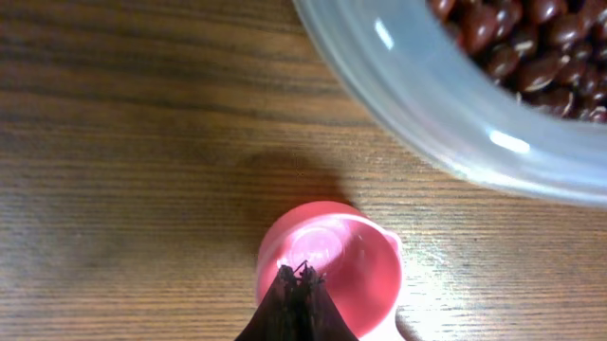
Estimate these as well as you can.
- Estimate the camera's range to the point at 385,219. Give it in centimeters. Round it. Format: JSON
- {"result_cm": 12}
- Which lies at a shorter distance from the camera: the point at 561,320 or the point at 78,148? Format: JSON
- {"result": "point at 78,148"}
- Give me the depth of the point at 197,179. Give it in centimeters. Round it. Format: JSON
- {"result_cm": 11}
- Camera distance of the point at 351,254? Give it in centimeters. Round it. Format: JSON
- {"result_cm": 11}
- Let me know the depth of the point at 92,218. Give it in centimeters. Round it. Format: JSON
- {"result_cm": 10}
